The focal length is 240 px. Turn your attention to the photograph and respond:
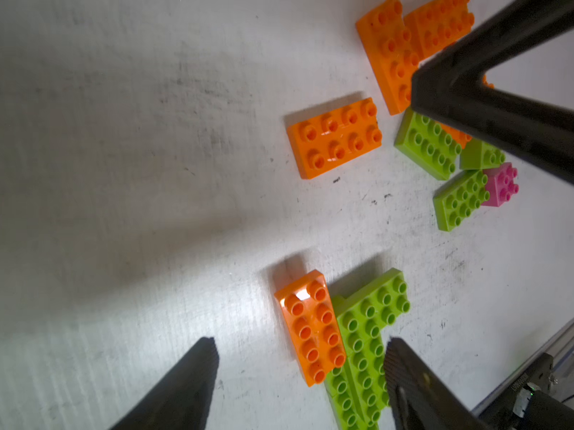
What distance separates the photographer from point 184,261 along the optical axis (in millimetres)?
132

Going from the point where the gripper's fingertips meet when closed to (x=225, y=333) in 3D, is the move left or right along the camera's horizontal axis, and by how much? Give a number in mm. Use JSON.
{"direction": "left", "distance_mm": 42}

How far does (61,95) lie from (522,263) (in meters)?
0.453

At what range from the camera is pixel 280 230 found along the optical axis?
152 millimetres

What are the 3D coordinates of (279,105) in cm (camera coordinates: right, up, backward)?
(-0.4, 6.0, -14.2)

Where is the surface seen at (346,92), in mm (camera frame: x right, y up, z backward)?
(40, 77, -159)

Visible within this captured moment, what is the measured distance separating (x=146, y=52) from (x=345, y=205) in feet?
0.445

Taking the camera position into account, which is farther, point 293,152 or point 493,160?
point 493,160

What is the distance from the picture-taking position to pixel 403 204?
193mm

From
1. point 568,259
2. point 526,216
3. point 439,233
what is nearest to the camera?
point 439,233

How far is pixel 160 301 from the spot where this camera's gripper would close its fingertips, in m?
0.080

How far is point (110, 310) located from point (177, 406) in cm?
7.6

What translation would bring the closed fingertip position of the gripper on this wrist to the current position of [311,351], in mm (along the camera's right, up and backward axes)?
(10, -29, -53)

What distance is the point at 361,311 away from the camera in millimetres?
162

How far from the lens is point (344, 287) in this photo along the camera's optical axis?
17.9 cm

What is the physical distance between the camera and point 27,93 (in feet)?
0.332

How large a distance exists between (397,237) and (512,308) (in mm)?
249

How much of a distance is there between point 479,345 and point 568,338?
1.022 ft

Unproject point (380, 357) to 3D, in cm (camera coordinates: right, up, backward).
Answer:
(7.1, -10.0, -17.7)

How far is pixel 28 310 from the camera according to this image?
11.0 cm

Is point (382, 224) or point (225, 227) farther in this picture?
point (382, 224)

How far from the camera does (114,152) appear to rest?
0.376 feet

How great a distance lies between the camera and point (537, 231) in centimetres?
30.2

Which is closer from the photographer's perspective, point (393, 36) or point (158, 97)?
point (158, 97)

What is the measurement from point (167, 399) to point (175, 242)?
7.5 centimetres

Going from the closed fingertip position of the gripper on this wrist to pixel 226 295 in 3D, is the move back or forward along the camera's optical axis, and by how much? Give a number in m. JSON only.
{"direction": "forward", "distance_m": 0.048}

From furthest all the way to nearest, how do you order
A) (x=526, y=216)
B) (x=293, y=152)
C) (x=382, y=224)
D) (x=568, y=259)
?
(x=568, y=259)
(x=526, y=216)
(x=382, y=224)
(x=293, y=152)
